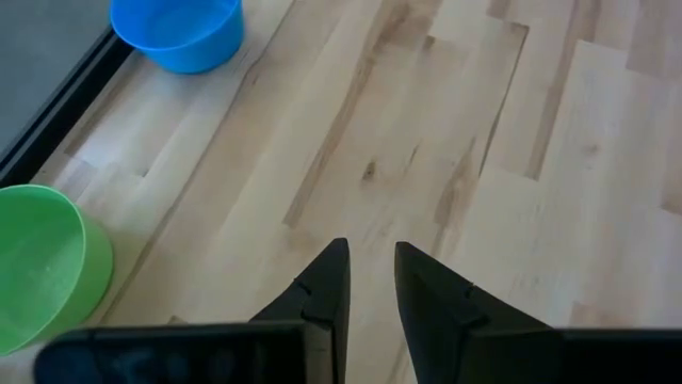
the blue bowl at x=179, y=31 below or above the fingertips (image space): above
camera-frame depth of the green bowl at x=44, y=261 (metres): 0.275
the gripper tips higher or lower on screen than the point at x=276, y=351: higher
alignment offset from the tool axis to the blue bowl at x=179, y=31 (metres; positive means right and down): (-0.180, -0.093)
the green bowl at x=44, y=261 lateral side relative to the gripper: left
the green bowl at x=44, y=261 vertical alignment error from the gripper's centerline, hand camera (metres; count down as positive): 0.089
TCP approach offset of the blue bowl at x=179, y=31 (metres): 0.290
